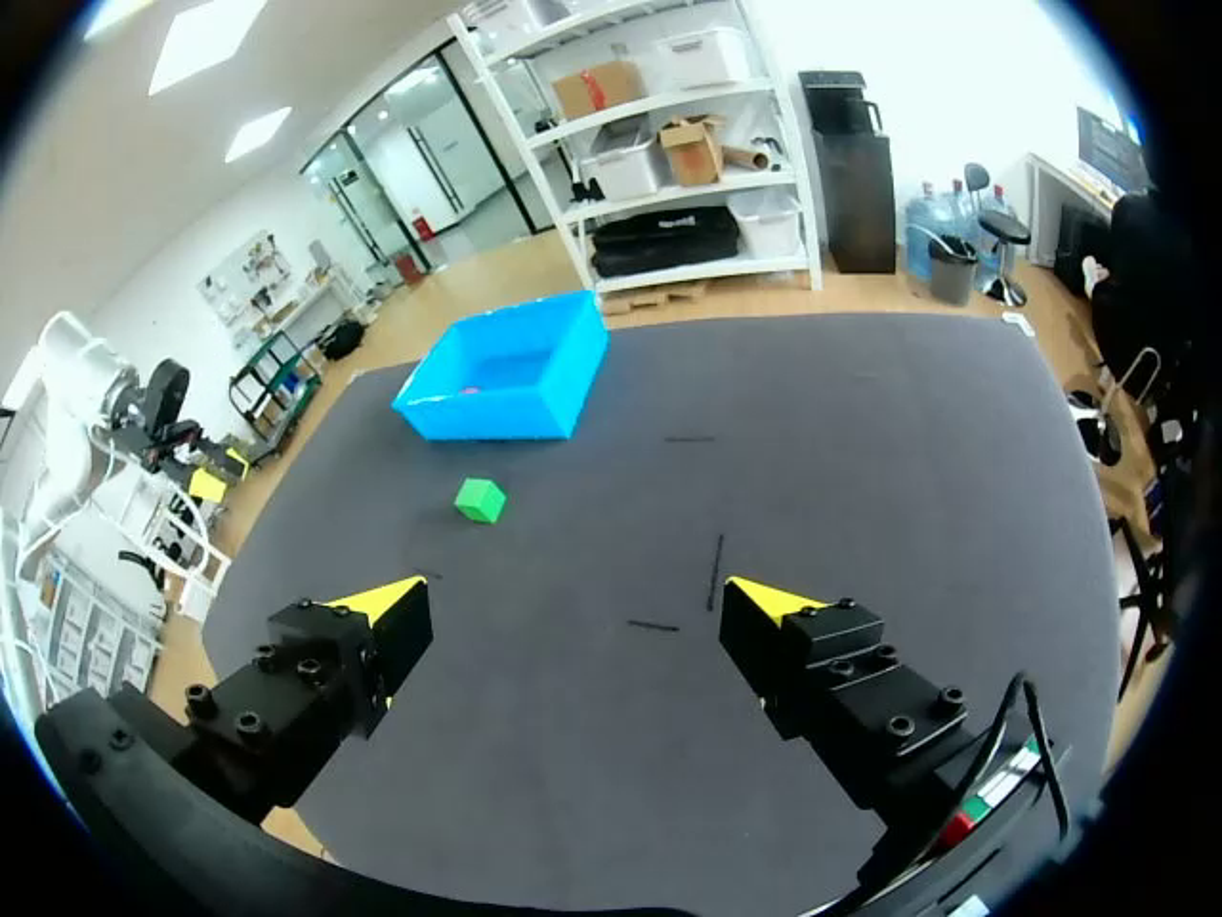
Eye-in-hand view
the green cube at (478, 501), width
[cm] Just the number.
4.8
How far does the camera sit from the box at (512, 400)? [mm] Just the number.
371
